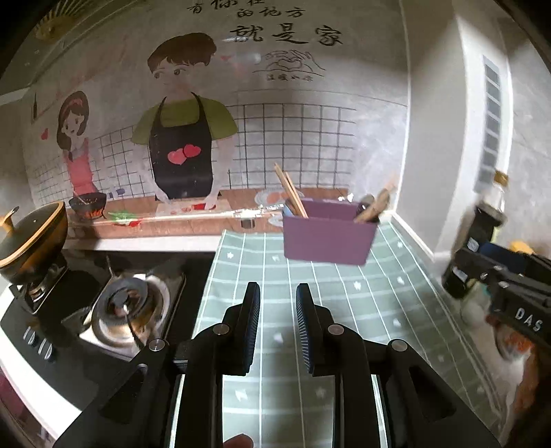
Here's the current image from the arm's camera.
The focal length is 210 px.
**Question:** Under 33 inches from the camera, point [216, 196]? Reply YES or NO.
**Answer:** YES

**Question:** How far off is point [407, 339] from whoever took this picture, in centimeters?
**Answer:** About 25.9 centimeters

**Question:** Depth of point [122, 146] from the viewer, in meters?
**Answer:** About 0.404 meters

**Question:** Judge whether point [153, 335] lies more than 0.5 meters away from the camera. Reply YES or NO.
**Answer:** NO

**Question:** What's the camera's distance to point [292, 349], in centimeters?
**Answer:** About 27.0 centimeters

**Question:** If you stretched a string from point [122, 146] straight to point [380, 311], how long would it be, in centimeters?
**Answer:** About 68.2 centimeters

